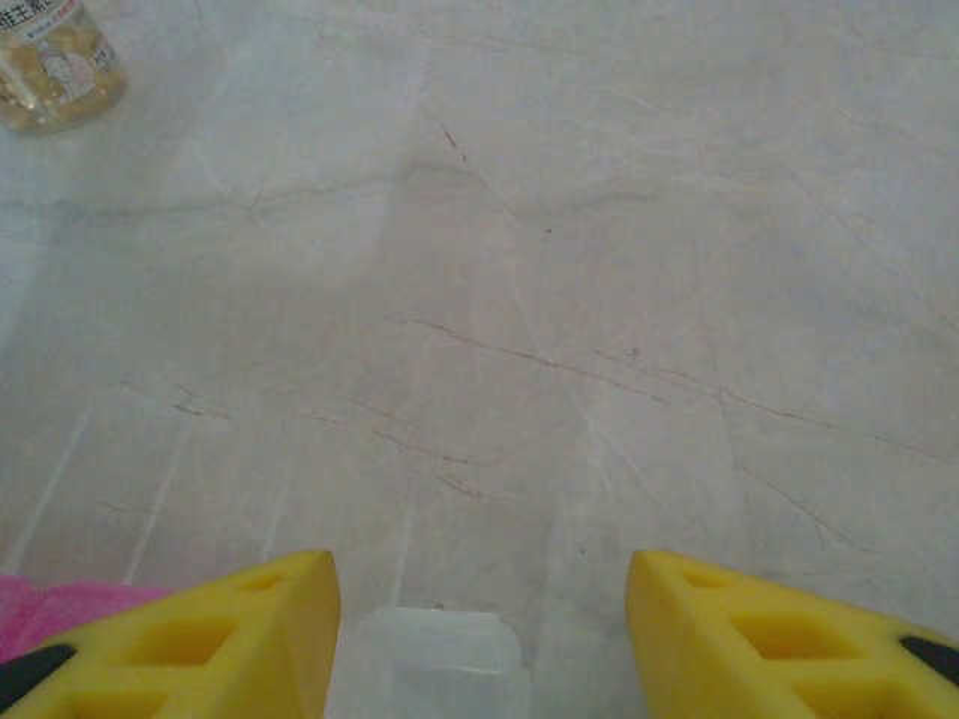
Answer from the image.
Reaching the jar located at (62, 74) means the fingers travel 149mm left, 73mm up and 163mm forward.
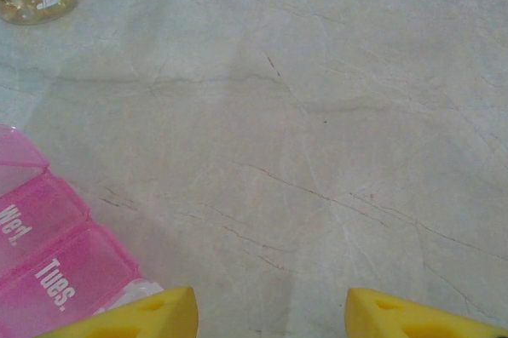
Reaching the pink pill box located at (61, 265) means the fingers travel 63mm left, 5mm up and 10mm forward.
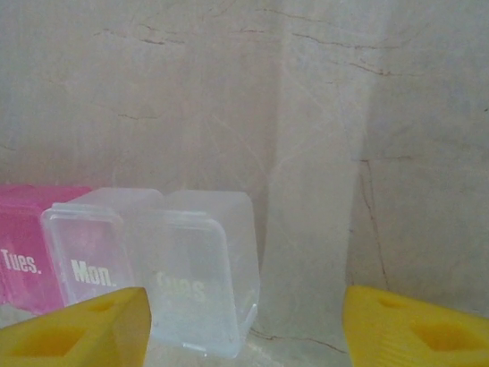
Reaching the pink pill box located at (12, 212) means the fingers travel 71mm left, 15mm up and 22mm forward.
